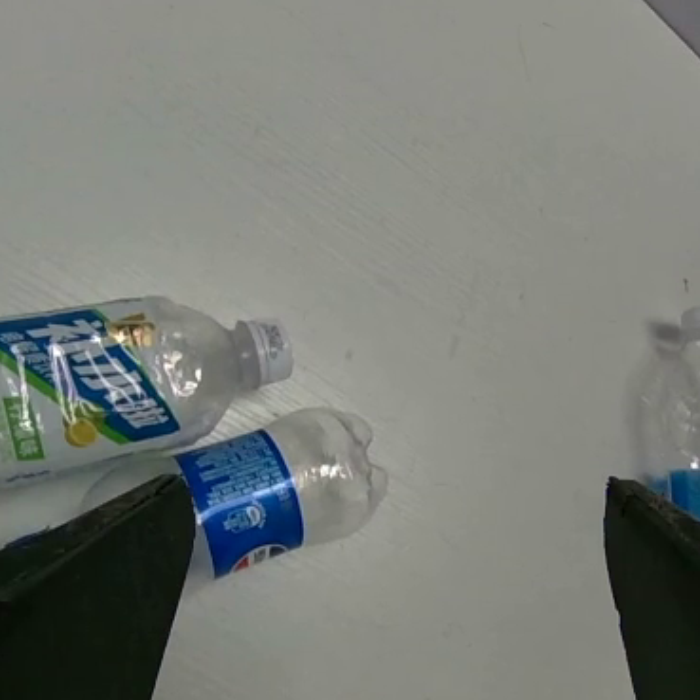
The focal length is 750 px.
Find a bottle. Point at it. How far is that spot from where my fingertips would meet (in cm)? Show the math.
Where the fingertips would meet: at (395, 495), depth ≈ 14.9 cm
Bottle: at (16, 399), depth ≈ 26.8 cm
Ahead = object depth − fingertip depth = 26.8 − 14.9 = 11.9 cm
Right of the fingertips ≈ -14.2 cm
Down from the fingertips ≈ -2.1 cm
Straight-line distance = √(ahead² + right² + down²) = √(11.9² + (-14.2)² + (-2.1)²) = 18.6 cm
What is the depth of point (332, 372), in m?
0.394
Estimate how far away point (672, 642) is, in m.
0.109
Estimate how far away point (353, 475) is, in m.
0.334
